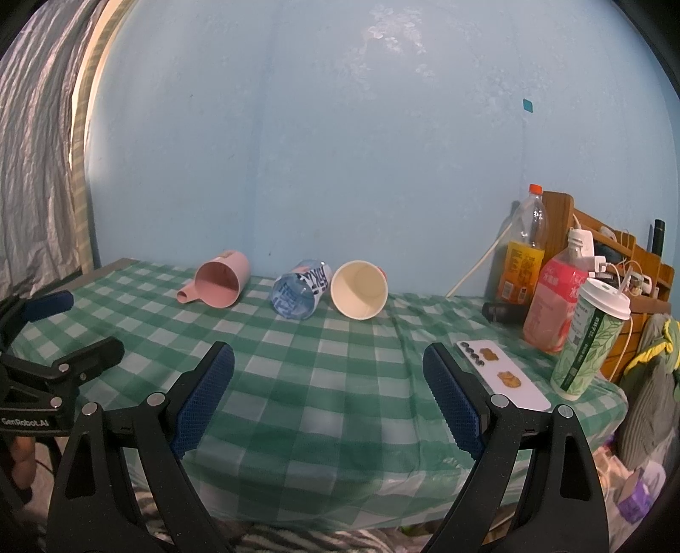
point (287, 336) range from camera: 0.324 metres.
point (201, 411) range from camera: 0.074 metres.
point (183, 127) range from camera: 0.434 metres.
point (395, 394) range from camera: 0.237 metres.
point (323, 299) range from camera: 0.444 metres.
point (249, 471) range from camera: 0.141 metres.
